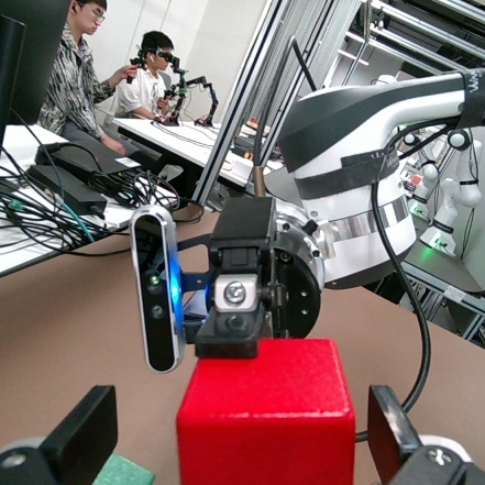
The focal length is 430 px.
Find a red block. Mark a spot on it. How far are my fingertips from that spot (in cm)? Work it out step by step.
Where the fingertips would meet: pixel (243, 394), depth ≈ 16.4 cm
Red block: pixel (265, 419), depth ≈ 13.0 cm
Forward = object depth - fingertip depth = 13.0 - 16.4 = -3.4 cm
Right of the fingertips ≈ 0.9 cm
Down from the fingertips ≈ -0.5 cm
Total distance = sqrt(forward^2 + right^2 + down^2) = sqrt((-3.4)^2 + 0.9^2 + (-0.5)^2) = 3.6 cm
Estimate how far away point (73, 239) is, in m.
0.82
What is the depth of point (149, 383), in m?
0.57
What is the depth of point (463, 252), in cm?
261.8
